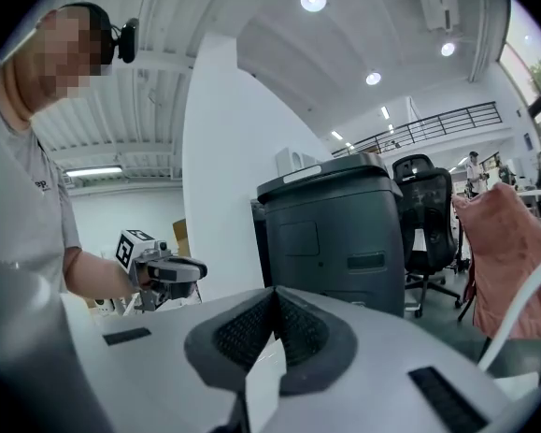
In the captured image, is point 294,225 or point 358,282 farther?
point 294,225

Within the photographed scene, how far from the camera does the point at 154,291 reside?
212mm

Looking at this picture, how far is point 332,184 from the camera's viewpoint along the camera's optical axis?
422mm

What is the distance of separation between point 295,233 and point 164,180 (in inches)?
165.21

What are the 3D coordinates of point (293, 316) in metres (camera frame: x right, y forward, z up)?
(0.014, 0.078, -0.064)

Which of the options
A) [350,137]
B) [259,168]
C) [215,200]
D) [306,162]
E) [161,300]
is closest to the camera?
[161,300]

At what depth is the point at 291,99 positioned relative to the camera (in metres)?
3.857

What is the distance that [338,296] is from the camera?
0.410m

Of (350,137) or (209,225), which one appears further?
(350,137)

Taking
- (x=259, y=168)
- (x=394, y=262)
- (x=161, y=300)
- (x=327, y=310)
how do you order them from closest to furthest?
(x=327, y=310) < (x=161, y=300) < (x=394, y=262) < (x=259, y=168)

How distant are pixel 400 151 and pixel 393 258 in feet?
20.388

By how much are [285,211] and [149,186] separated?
4.129 metres

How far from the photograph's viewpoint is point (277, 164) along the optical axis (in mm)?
1982

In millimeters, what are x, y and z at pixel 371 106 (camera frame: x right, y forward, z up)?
(3897, 3890, 4343)

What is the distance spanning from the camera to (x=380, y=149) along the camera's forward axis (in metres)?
4.284

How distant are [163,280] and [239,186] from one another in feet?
1.429

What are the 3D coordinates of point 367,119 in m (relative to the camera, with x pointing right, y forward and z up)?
(3.963, 4.372, 4.032)

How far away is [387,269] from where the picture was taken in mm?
334

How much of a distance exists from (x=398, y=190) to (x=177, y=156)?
3.112 metres

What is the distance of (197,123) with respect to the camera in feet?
1.563

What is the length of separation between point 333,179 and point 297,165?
1.706 meters

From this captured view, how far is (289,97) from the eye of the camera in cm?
377.5

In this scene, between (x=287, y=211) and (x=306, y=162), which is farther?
(x=306, y=162)
